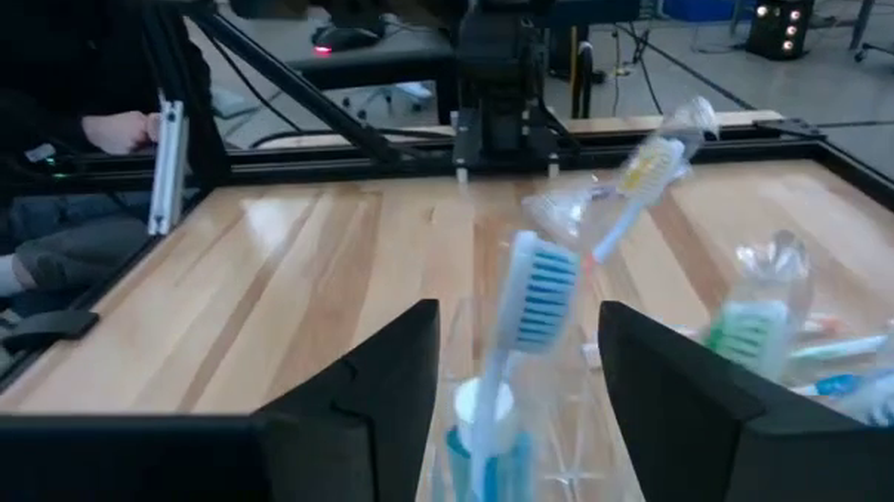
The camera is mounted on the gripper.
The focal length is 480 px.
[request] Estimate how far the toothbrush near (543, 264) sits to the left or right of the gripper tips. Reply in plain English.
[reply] Best guess: 5 mm to the right.
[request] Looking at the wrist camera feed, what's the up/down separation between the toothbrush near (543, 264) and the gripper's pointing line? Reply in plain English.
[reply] You need 12 mm up.
